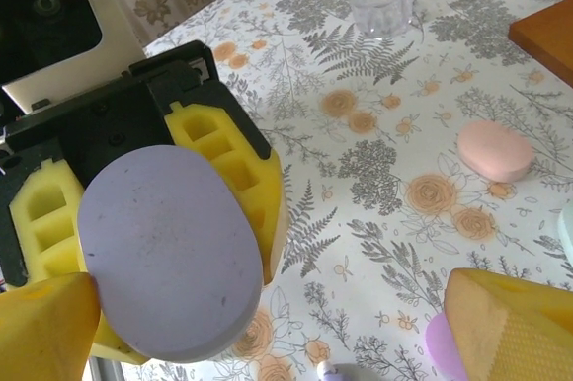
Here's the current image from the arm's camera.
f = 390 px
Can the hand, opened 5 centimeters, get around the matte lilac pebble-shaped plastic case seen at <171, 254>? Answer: Yes
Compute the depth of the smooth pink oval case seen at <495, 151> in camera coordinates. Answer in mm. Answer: 315 millimeters
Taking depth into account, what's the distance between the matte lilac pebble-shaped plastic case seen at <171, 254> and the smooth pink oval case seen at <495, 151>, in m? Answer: 0.305 meters
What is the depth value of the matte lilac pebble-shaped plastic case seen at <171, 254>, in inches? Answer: 3.8 inches
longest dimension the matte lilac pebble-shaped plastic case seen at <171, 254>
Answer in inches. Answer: 2.3 inches
